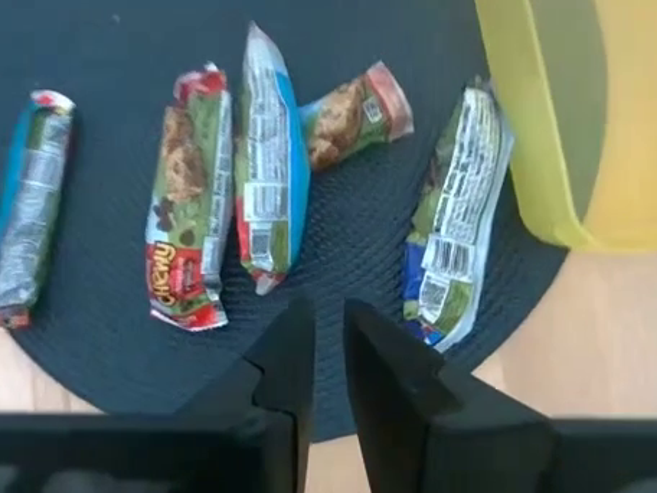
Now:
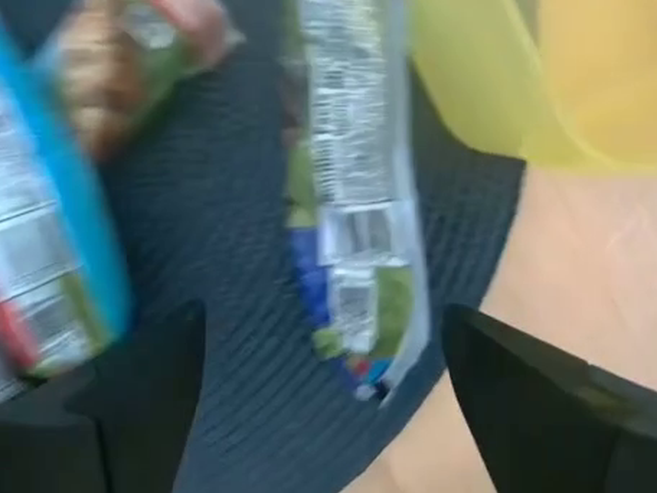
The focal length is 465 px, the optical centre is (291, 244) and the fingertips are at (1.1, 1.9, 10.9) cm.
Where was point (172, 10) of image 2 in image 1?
[386, 105]
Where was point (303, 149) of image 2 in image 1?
[432, 198]
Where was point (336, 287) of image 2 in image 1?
[425, 281]
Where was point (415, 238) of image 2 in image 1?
[481, 270]
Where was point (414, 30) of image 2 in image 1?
[513, 155]
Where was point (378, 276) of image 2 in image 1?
[452, 284]
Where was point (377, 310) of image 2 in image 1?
[444, 302]
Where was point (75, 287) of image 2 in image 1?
[280, 230]
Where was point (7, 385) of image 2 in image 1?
[217, 273]
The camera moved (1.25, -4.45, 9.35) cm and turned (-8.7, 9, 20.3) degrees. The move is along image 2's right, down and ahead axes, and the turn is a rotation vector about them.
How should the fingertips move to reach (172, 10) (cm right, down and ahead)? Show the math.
Match in image 1: (386, 105)
Lens distortion: small
Corrected for the turn = (386, 105) rotated by (8.7, -9, -20.3) degrees = (247, 14)
Parallax in x = 247 - 172 = 75 px
Pixels from centre = 247 - 291 = -44 px
Depth = (focal length · move right - pixels from centre · move ahead) / parallax = (465 · 1.25 - (-44) · 9.35) / 75 = (581.25 - (-411.4)) / 75 = 992.65 / 75 = 13.2 cm
Right of the camera = (x - centre x) · depth / focal length = (172 - 291) · 13.2 / 465 = -3.4 cm
Down from the camera = (y - centre y) · depth / focal length = (10 - 244) · 13.2 / 465 = -6.6 cm
From the fingertips = (right, down, depth) - fingertips = (-3.4, -6.6, 13.2) - (1.1, 1.9, 10.9) = (-4.5, -8.5, 2.3) cm
Between the fingers? no
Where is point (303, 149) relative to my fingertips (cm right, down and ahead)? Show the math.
Match in image 1: (432, 198)
Lens distortion: small
Corrected for the turn = (432, 198) rotated by (8.7, -9, -20.3) degrees = (323, 95)
Parallax in y = 95 - 149 = -54 px
Pixels from centre = 95 - 244 = -149 px
Depth = (focal length · move down - pixels from centre · move ahead) / parallax = (465 · (-4.45) - (-149) · 9.35) / (-54) = (-2069.25 - (-1393.15)) / (-54) = -676.1 / (-54) = 12.5 cm
Right of the camera = (x - centre x) · depth / focal length = (303 - 291) · 12.5 / 465 = 0.3 cm
Down from the camera = (y - centre y) · depth / focal length = (149 - 244) · 12.5 / 465 = -2.6 cm
From the fingertips = (right, down, depth) - fingertips = (0.3, -2.6, 12.5) - (1.1, 1.9, 10.9) = (-0.8, -4.5, 1.6) cm
Between the fingers? no
